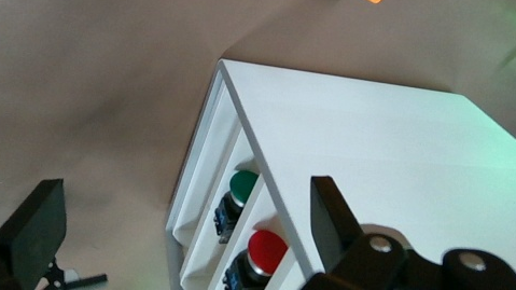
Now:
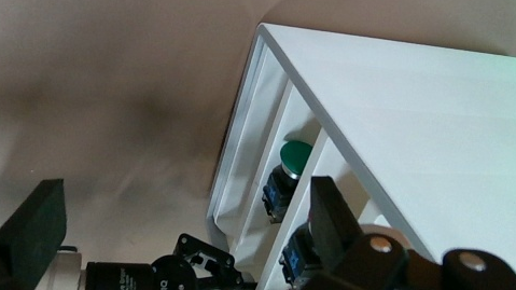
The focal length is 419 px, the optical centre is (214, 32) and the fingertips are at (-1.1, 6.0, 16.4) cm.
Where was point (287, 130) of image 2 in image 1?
[237, 161]
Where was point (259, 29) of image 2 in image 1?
[219, 64]
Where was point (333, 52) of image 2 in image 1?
[283, 92]
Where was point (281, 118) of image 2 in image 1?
[233, 149]
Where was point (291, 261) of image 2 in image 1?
[231, 282]
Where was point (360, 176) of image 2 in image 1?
[284, 223]
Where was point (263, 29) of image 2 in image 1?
[222, 66]
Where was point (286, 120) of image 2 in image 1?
[237, 152]
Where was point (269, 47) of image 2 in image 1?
[226, 84]
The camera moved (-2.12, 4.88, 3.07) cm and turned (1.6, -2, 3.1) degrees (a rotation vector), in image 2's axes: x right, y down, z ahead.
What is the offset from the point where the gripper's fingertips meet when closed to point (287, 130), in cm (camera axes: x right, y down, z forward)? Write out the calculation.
Match in image 1: (237, 161)
Lens distortion: small
Without the rotation = (237, 161) rotated by (-1.6, 2, -3.1) degrees = (259, 172)
Shift in y = 172 - 130 = 42 px
Pixels from centre = 172 - 32 = 140 px
Depth = (focal length * move down - pixels from centre * move ahead) / shift = (419 * 4.88 - 140 * 3.07) / 42 = (2044.72 - 429.8) / 42 = 1614.92 / 42 = 38.5 cm
Right of the camera = (x - centre x) * depth / focal length = (287 - 214) * 38.5 / 419 = 6.7 cm
Down from the camera = (y - centre y) * depth / focal length = (130 - 32) * 38.5 / 419 = 9.0 cm
Offset = (right, down, depth) - fingertips = (6.7, 9.0, 38.5) - (-1.1, 6.0, 16.4) = (7.8, 3.0, 22.1) cm
Between the fingers? no
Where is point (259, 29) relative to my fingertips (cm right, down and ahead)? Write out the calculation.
Match in image 1: (219, 64)
Lens distortion: small
Without the rotation = (219, 64) rotated by (-1.6, 2, -3.1) degrees = (236, 75)
Shift in y = 75 - 29 = 46 px
Pixels from centre = 75 - 32 = 43 px
Depth = (focal length * move down - pixels from centre * move ahead) / shift = (419 * 4.88 - 43 * 3.07) / 46 = (2044.72 - 132.01) / 46 = 1912.71 / 46 = 41.6 cm
Right of the camera = (x - centre x) * depth / focal length = (259 - 214) * 41.6 / 419 = 4.5 cm
Down from the camera = (y - centre y) * depth / focal length = (29 - 32) * 41.6 / 419 = -0.3 cm
Offset = (right, down, depth) - fingertips = (4.5, -0.3, 41.6) - (-1.1, 6.0, 16.4) = (5.6, -6.3, 25.2) cm
Between the fingers? no
